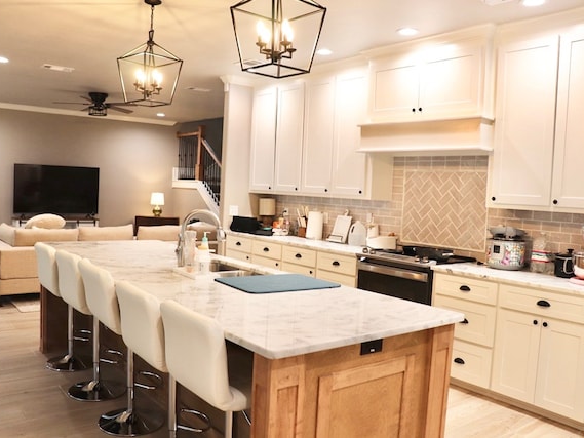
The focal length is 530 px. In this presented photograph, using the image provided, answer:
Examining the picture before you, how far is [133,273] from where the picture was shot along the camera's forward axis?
3.19 m

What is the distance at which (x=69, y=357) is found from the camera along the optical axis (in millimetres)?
4103

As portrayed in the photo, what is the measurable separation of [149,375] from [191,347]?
4.86ft

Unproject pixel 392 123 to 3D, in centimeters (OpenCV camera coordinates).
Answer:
(88, -83, 470)

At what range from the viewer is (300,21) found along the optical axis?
166 inches

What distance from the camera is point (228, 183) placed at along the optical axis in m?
6.44

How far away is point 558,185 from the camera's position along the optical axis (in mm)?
3759

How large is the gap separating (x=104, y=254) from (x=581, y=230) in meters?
3.46

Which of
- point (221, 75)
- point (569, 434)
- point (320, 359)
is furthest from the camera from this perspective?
point (221, 75)

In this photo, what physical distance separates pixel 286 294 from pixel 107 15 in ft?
9.50

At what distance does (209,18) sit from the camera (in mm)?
4233

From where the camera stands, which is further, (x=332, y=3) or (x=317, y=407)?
(x=332, y=3)

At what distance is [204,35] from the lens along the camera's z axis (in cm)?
469

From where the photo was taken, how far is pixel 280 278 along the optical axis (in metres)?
3.14

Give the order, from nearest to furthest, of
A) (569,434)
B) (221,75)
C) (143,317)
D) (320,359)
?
(320,359), (143,317), (569,434), (221,75)

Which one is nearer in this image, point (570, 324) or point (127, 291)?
point (127, 291)

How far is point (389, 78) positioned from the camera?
15.7ft

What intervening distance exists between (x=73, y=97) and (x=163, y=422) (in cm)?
710

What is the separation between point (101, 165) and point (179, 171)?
5.31ft

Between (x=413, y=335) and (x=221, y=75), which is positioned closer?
(x=413, y=335)

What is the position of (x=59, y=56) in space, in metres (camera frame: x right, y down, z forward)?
(-2.54, -1.76, 5.77)

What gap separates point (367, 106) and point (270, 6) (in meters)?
1.47

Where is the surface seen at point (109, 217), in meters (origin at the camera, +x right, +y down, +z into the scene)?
(-3.86, -0.02, 11.23)
